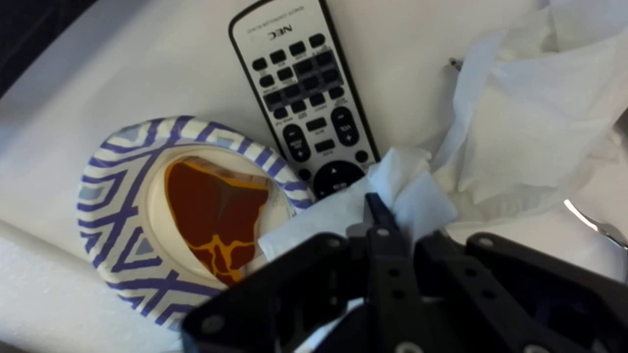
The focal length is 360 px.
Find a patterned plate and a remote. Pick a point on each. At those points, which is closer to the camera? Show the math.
Patterned plate: at (153, 282), depth ≈ 22.2 cm
Remote: at (282, 32), depth ≈ 18.2 cm
Depths: 18.2 < 22.2
Closer: remote
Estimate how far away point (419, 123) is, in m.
0.203
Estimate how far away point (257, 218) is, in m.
0.212
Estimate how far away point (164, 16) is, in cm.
19.7
